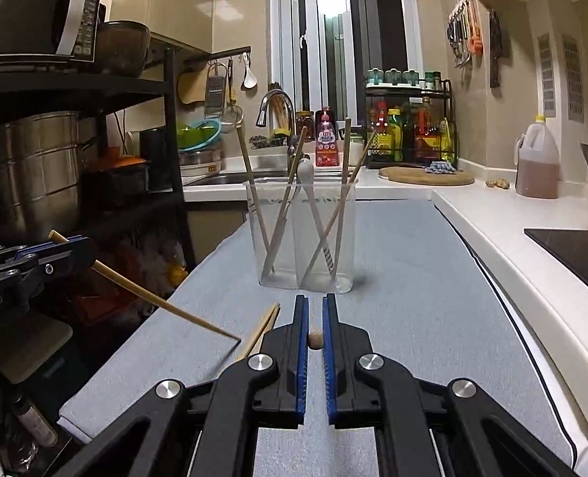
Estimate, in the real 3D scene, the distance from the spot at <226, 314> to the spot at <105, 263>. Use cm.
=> 58.6
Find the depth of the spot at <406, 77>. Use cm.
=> 108.3
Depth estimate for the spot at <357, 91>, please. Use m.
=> 1.349
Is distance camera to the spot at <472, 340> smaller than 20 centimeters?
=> No.
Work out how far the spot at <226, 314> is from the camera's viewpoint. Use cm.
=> 37.8
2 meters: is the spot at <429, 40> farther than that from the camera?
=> No.
